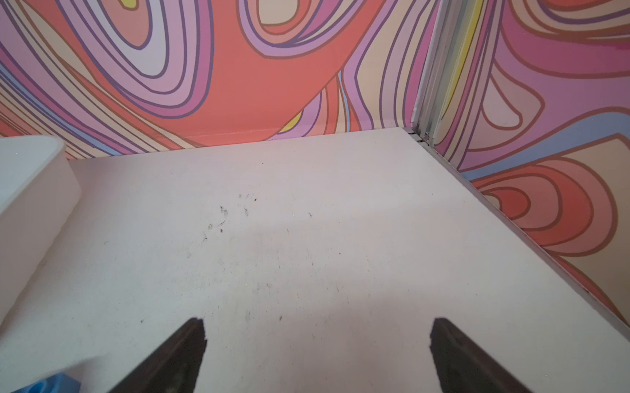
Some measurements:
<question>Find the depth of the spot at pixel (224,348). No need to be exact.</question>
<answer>approx. 18 centimeters</answer>
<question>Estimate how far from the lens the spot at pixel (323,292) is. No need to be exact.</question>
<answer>approx. 21 centimeters</answer>
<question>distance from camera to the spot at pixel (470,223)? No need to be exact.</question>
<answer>approx. 27 centimeters</answer>
